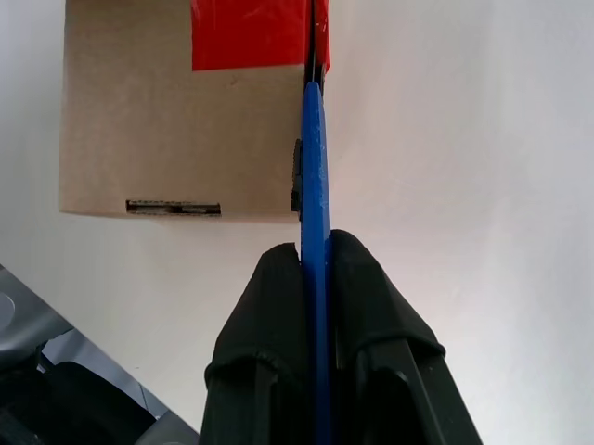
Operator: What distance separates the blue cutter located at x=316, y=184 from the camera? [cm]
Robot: It's roughly 9 centimeters from the lens.
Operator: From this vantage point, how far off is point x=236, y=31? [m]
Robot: Estimated at 0.12 meters.
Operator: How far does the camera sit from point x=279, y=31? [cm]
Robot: Roughly 12 centimeters.
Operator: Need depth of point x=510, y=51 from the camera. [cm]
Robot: 19 centimeters or so.
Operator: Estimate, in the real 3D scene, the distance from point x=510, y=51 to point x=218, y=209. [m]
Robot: About 0.17 meters.
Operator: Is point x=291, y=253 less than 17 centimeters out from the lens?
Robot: yes
